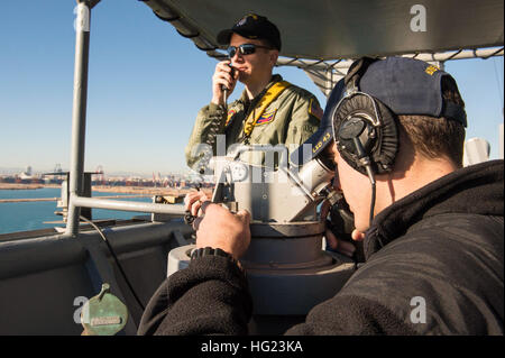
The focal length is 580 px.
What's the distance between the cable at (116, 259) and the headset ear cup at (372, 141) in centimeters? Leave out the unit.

120.8

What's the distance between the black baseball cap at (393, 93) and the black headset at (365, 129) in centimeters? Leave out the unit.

6.1

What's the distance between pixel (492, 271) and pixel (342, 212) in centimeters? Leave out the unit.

54.1

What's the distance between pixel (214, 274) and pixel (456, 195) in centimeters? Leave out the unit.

32.7

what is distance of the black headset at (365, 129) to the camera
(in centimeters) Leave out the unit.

80.4

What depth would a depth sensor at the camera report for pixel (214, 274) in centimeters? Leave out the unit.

78.5

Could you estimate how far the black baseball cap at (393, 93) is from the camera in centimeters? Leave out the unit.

78.9

